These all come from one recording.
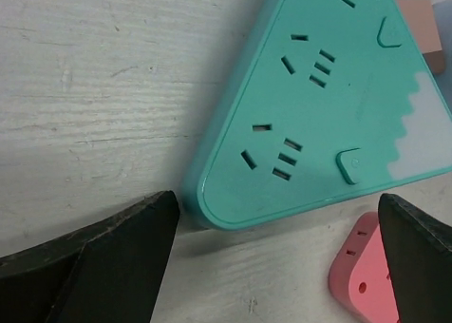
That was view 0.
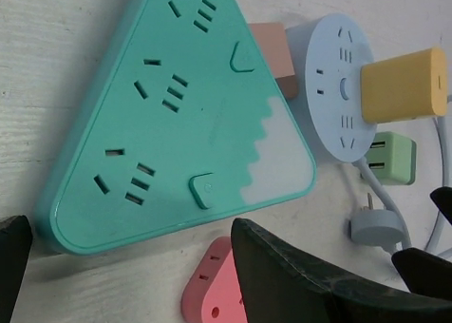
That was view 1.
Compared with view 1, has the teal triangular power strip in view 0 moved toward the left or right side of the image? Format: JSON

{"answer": "right"}

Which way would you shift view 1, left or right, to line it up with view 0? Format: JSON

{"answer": "right"}

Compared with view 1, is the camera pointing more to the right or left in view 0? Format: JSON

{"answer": "left"}

